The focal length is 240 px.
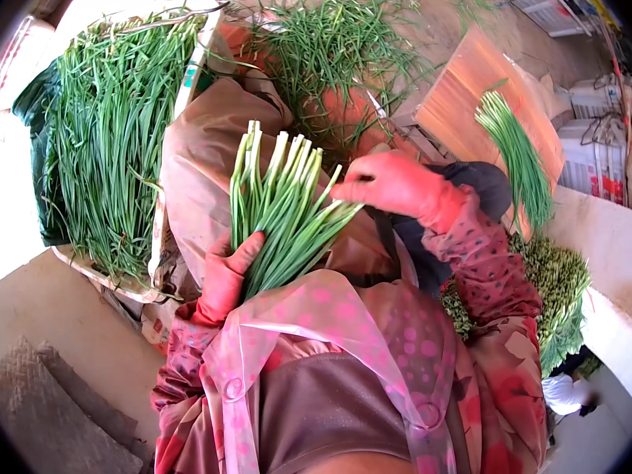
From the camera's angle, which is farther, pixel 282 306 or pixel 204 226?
pixel 204 226

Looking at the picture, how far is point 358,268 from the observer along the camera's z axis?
339 mm

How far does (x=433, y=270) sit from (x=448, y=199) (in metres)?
0.229

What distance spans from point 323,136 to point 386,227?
1.333ft

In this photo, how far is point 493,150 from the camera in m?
0.461

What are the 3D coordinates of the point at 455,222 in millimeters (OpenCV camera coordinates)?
(142, -15, 218)

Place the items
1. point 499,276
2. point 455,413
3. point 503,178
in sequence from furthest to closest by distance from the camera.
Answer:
1. point 503,178
2. point 499,276
3. point 455,413

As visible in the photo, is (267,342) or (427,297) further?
(427,297)

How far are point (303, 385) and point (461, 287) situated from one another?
0.843 feet

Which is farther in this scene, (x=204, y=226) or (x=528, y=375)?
(x=204, y=226)

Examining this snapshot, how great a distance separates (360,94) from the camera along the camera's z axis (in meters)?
0.665

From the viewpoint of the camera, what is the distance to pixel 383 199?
25.4 centimetres

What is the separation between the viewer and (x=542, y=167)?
47.9 centimetres

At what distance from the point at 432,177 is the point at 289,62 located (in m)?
0.642

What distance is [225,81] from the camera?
42.1cm

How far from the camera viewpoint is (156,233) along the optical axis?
40.2 centimetres

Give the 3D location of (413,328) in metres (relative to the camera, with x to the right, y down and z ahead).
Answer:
(0.093, 0.087, 0.206)

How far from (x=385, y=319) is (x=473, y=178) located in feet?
1.101

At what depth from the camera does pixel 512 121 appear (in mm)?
388

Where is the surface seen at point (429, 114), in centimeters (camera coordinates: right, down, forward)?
(24.4, -26.5, 43.4)

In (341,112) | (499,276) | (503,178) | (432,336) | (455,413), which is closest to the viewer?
(455,413)

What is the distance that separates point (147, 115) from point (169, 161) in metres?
0.137

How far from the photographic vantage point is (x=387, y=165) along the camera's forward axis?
0.806ft
